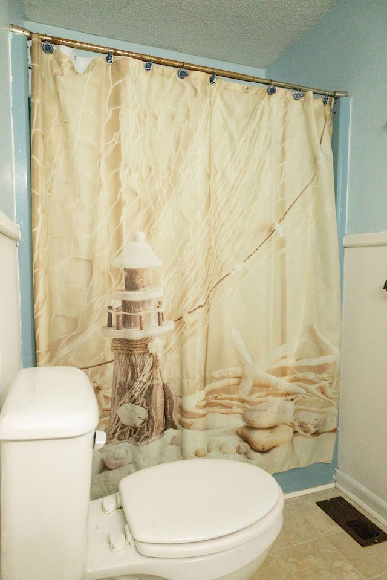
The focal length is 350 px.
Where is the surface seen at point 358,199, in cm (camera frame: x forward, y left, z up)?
(152, -71, 39)

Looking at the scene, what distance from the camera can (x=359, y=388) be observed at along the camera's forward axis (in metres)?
1.57

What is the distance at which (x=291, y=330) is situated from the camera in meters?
1.54

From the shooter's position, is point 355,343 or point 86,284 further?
point 355,343

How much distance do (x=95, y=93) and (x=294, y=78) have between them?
3.65 feet

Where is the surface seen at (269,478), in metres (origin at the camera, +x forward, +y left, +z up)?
(1.02, -0.22, -0.55)

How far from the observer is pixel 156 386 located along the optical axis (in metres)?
1.38

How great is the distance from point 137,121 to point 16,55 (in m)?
0.42

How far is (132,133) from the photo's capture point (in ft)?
4.20

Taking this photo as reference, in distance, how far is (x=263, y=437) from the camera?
1.54m

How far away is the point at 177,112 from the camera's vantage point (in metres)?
1.34

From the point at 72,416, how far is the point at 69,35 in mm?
1809

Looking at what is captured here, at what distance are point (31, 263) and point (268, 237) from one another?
36.4 inches

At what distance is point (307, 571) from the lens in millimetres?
1227

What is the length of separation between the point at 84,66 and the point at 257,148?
71 centimetres

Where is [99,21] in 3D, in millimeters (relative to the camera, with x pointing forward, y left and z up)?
(1611, 431, 1232)

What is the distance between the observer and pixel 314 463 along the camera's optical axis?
165cm

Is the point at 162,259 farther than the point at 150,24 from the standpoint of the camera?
No

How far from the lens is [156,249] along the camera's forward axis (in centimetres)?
135

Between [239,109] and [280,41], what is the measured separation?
68 cm
